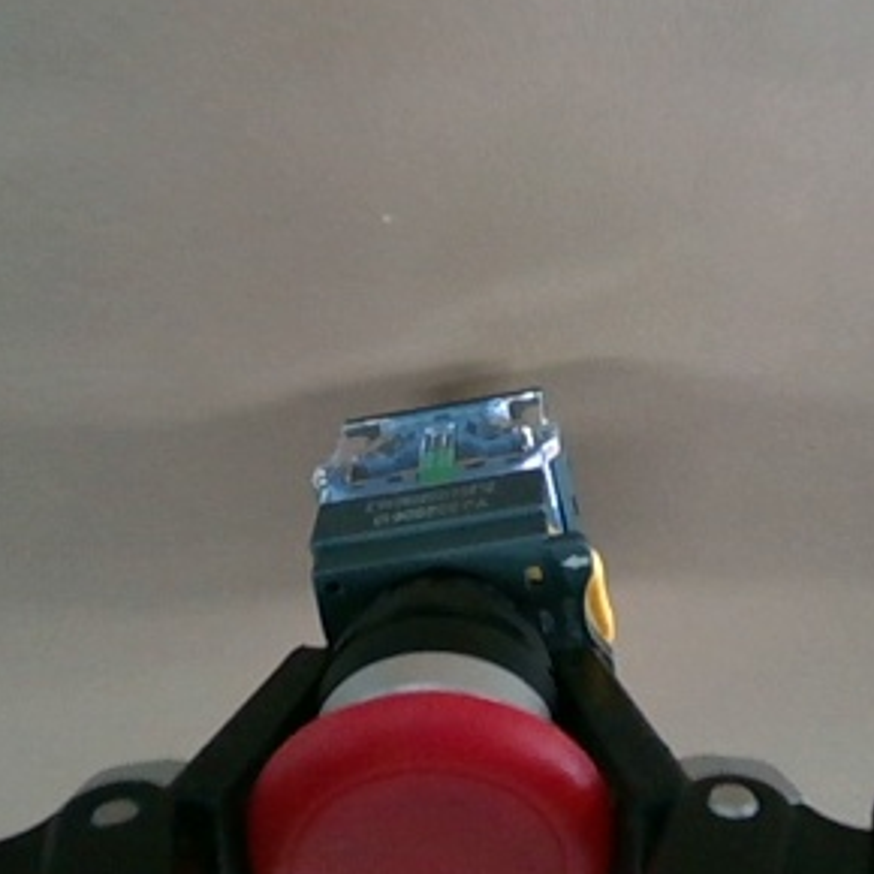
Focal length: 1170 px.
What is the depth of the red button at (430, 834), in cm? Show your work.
True span ≈ 3.7 cm
Edge pixels: (251, 834), (610, 834)
Apparent span = 610 - 251 = 359 px
Depth = focal length * true span / apparent span = 1170 * 3.7 / 359 = 12.1 cm
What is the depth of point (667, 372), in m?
0.203
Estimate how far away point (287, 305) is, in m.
0.196
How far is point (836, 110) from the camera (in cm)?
18.9
